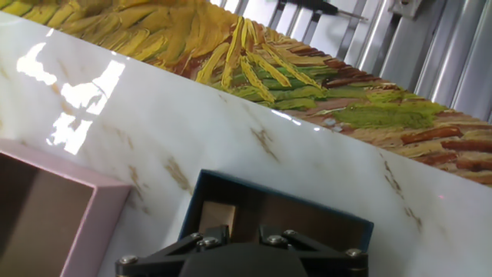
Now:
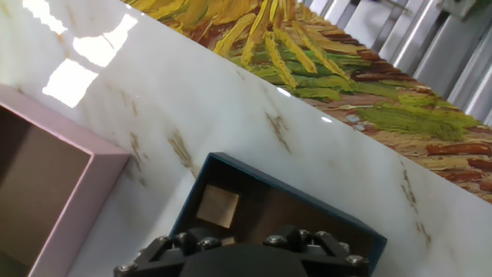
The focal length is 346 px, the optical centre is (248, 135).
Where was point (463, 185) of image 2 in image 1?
[441, 167]
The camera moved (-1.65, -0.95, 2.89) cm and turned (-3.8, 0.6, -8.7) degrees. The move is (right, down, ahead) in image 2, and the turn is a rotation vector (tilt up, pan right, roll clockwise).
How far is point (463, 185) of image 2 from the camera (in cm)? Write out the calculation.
Match in image 1: (441, 167)
Lens distortion: small
Corrected for the turn = (441, 167) rotated by (3.8, -0.6, 8.7) degrees = (430, 172)
Shift in x = 430 − 463 = -33 px
Pixels from centre = 430 − 248 = 182 px
Depth = (focal length × move right − pixels from centre × move ahead) / shift = (346 × (-1.65) − 182 × 2.89) / (-33) = (-570.9 − 525.98) / (-33) = -1096.88 / (-33) = 33.2 cm
